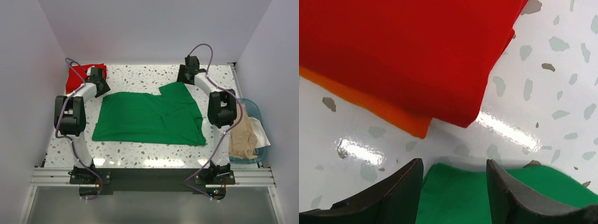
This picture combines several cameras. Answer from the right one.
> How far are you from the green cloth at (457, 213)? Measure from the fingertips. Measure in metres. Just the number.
0.069
